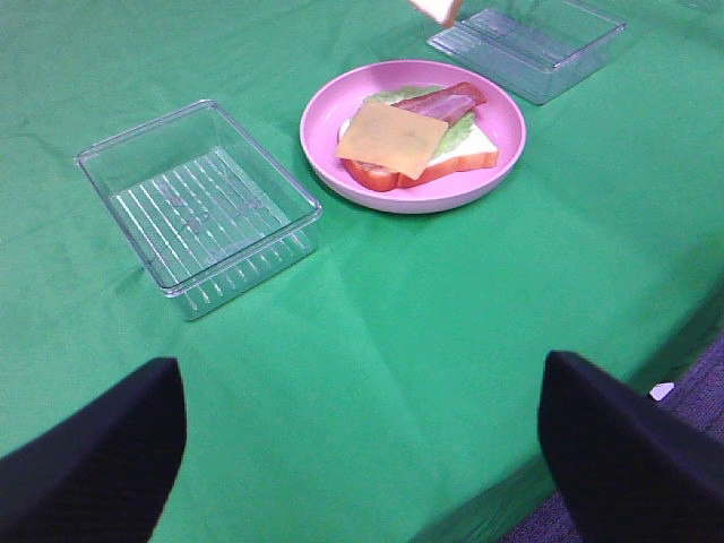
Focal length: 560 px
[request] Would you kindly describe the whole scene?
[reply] A pink plate holding sandwich ingredients, including bread and what look like slices of cheese, tomato, meat and lettuce, sits on a green surface. Two clear plastic containers are nearby, one to the left and one at the upper right. Two dark, blurry shapes, probably the gripper's fingers, show at the bottom corners.
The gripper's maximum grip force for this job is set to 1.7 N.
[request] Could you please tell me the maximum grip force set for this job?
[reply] 1.7 N.
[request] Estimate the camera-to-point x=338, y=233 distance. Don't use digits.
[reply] Four hundred eighty millimetres
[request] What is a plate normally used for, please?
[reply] Serving or holding food.
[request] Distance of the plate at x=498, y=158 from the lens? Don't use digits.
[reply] Five hundred fourteen millimetres
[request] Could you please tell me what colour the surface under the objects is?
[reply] Green.
